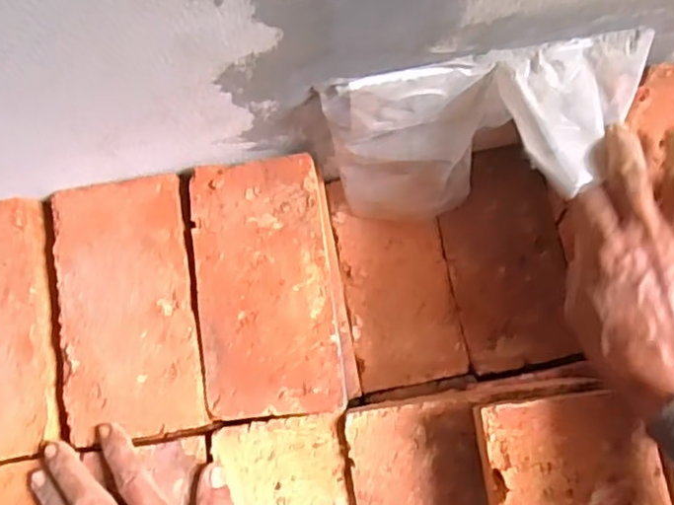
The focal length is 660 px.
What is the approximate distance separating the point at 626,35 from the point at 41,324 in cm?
43.6

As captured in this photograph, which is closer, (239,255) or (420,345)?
(239,255)

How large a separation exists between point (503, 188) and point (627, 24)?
0.205 meters

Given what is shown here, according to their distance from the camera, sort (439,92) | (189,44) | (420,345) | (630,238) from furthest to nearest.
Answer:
(420,345)
(439,92)
(630,238)
(189,44)

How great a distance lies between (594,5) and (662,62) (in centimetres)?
11.4

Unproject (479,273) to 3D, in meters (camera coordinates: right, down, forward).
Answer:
(0.122, 0.018, 0.565)

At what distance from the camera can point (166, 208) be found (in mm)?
487

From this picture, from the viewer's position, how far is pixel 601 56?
39.9cm

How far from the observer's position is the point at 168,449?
0.454 m

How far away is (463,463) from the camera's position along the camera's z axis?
1.452 feet

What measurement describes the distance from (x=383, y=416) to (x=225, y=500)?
12.0cm

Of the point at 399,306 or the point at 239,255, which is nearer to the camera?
the point at 239,255

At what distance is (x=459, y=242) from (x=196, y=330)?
0.784 ft

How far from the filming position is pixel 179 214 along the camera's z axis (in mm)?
486

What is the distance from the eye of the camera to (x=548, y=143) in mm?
399

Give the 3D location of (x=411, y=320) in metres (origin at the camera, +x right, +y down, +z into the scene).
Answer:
(0.063, 0.058, 0.560)

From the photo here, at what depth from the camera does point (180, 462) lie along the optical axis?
0.452 m

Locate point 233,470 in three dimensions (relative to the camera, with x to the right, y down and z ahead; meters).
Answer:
(-0.072, 0.153, 0.458)

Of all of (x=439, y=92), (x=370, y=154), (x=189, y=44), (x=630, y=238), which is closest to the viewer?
(x=189, y=44)

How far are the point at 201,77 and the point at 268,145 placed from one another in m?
0.118

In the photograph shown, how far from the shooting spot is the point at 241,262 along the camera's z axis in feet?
1.559

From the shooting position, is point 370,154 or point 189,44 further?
point 370,154

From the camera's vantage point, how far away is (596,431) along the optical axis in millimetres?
395
